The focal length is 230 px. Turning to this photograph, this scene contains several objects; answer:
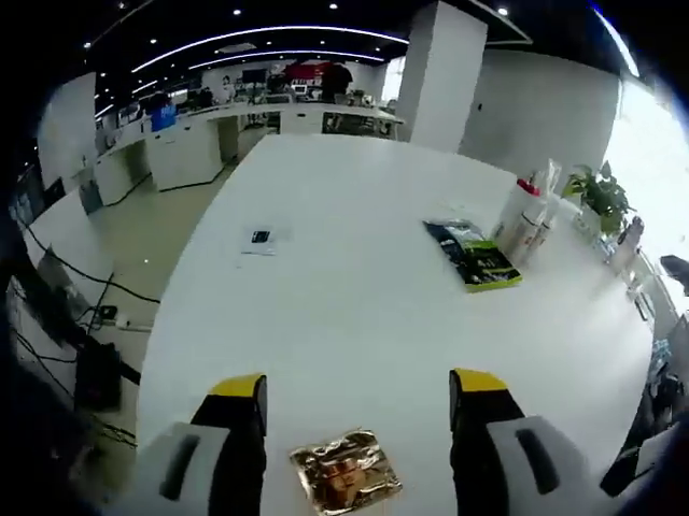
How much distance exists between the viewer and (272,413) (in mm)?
139

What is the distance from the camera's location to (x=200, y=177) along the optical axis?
189.1cm

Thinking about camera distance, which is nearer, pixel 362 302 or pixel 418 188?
pixel 362 302

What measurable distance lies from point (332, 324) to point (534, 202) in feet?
1.070

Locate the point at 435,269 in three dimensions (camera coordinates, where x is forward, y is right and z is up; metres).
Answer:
(0.275, 0.101, 0.004)

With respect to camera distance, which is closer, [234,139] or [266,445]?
[266,445]

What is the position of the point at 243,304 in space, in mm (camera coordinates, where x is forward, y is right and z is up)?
(204, -110, -32)

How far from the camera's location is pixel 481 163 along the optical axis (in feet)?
2.885

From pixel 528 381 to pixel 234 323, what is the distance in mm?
307

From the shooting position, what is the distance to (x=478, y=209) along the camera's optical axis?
0.443 meters

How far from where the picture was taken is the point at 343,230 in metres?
0.308

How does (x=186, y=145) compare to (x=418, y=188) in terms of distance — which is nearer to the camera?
(x=418, y=188)

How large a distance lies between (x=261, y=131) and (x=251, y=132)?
209mm

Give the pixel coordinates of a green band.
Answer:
[474,255]

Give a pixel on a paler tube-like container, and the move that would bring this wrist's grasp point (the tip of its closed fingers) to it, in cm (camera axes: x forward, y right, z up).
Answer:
[538, 206], offset (12.2, 27.6, 14.8)

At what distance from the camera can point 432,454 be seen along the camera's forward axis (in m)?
0.126

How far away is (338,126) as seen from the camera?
2780 mm

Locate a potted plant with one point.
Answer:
(603,198)

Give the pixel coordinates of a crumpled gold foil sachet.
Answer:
(345, 474)

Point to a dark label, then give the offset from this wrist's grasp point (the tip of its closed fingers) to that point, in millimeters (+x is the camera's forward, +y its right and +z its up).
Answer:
(259, 238), offset (153, -122, 96)

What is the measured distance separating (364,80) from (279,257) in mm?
6179

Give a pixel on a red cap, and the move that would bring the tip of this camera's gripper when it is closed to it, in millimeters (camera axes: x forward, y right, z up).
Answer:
(528, 187), offset (127, 262, 178)

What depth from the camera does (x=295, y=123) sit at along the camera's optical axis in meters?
1.697
